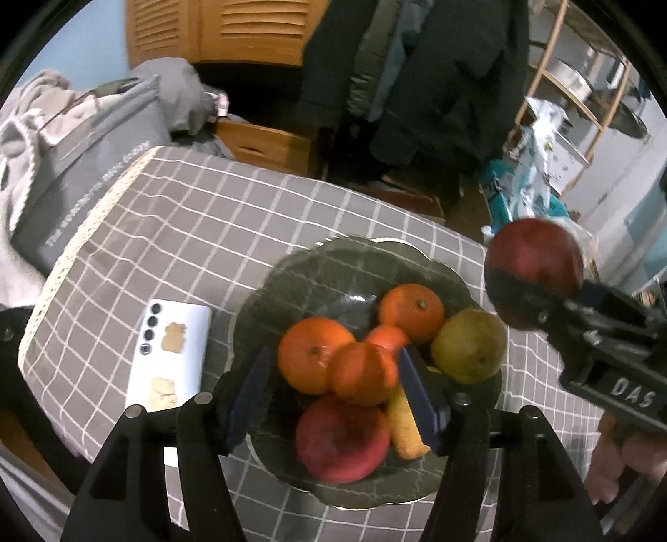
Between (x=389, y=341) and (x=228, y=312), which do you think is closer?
(x=389, y=341)

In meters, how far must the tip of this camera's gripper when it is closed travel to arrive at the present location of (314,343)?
0.062

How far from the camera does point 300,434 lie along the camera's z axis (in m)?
0.151

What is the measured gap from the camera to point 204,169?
0.961 ft

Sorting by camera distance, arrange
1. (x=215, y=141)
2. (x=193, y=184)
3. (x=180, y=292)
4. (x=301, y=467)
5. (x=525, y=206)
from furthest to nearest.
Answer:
(x=215, y=141)
(x=525, y=206)
(x=193, y=184)
(x=180, y=292)
(x=301, y=467)

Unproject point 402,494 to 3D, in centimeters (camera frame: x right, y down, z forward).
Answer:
(6.5, 19.7, 16.8)

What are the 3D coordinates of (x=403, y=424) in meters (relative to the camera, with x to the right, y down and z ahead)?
(0.054, 0.107, 0.165)

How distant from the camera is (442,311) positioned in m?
0.222

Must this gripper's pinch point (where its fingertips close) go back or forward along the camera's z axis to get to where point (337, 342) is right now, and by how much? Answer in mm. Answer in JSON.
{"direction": "forward", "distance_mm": 61}

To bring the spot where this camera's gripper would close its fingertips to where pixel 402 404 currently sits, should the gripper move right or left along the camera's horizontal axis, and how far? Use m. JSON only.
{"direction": "right", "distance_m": 0.054}

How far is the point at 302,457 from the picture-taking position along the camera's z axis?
5.68 inches

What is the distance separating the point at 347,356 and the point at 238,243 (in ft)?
0.603

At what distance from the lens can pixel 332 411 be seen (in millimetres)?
155

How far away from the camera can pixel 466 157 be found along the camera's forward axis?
0.481 meters

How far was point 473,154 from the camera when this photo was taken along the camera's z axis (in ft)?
1.514

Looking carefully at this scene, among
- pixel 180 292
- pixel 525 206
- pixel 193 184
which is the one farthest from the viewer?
pixel 525 206

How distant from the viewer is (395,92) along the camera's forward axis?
1.173 feet

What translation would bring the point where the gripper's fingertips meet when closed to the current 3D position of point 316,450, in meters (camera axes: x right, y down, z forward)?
(-0.010, 0.074, 0.009)

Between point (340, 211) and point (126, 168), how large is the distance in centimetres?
33.8

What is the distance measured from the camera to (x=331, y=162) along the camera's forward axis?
0.751 metres

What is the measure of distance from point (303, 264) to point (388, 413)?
0.166 metres

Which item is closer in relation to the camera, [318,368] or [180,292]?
[318,368]

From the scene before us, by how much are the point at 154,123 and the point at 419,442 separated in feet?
1.749

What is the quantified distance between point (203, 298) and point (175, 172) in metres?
0.195

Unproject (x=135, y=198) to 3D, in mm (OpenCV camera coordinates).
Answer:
(-269, -114, 260)

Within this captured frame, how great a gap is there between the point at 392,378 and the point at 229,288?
183mm
